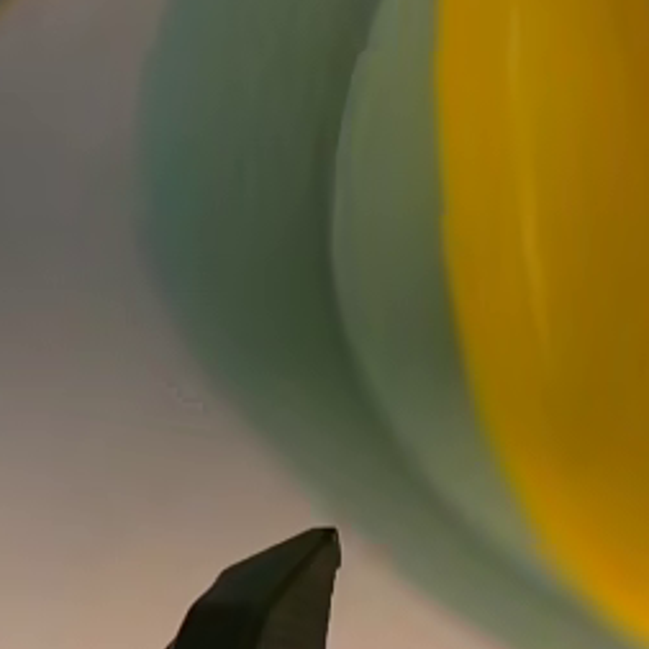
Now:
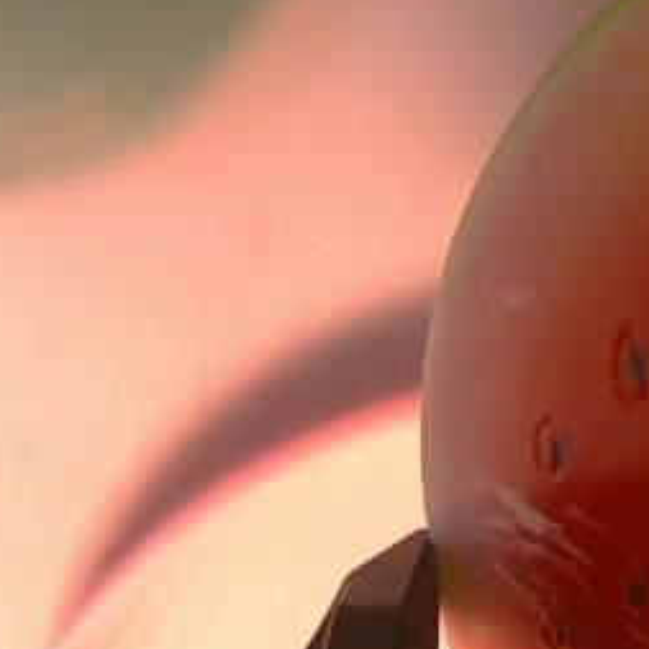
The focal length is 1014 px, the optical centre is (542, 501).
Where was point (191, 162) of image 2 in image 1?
out of view
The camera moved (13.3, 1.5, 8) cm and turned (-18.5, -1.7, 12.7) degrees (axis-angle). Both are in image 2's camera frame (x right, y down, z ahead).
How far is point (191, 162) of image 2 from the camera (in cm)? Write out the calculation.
In image 1: out of view, so can't triangulate
Estimated depth ≈ 15.6 cm
